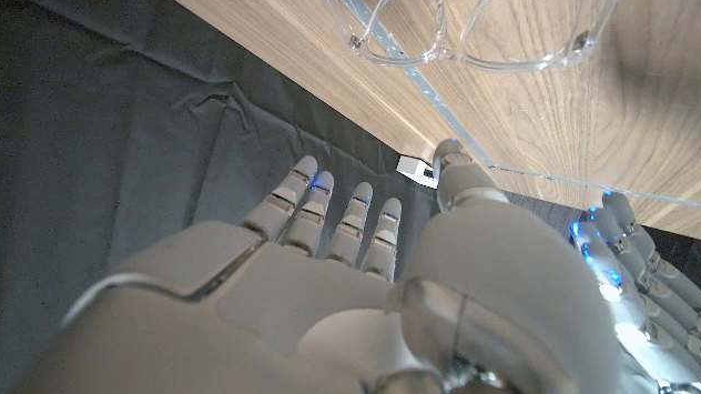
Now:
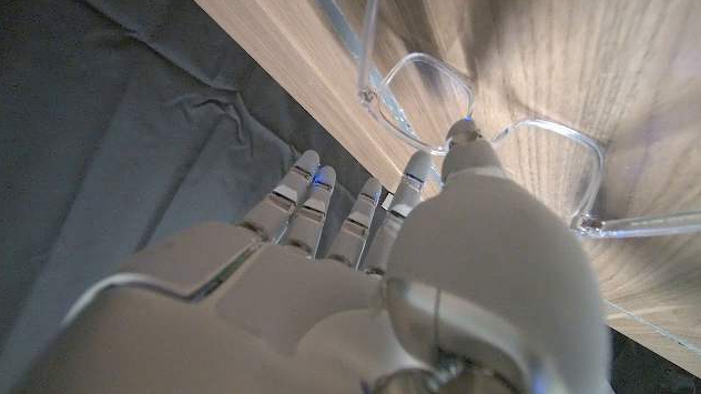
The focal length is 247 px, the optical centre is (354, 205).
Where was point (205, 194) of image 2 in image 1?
[226, 189]
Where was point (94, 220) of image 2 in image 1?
[136, 231]
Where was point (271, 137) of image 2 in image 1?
[274, 120]
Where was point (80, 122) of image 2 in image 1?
[103, 142]
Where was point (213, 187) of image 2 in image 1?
[232, 180]
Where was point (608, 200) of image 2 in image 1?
[625, 48]
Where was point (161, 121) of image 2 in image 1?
[171, 126]
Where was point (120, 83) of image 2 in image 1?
[127, 97]
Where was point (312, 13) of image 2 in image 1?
out of view
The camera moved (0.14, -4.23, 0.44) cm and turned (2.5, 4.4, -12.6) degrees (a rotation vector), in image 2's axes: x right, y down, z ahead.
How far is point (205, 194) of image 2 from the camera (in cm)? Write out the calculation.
Same point in image 1: (226, 189)
Lens distortion: small
Corrected for the turn = (226, 189) rotated by (-2.5, -4.4, 12.6) degrees = (207, 169)
Disparity in y = 169 - 194 = -25 px
Pixels from centre = 169 - 205 = -36 px
Depth = (focal length * move down - pixels from centre * move ahead) / disparity = (247 * (-4.23) - (-36) * 0.44) / (-25) = (-1044.81 - (-15.84)) / (-25) = -1028.97 / (-25) = 41.2 cm
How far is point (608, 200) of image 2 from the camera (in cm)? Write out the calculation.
Same point in image 1: (625, 48)
Lens distortion: small, but non-square pixels can throw off triangulation
Depth by eye ≈ 16.4 cm
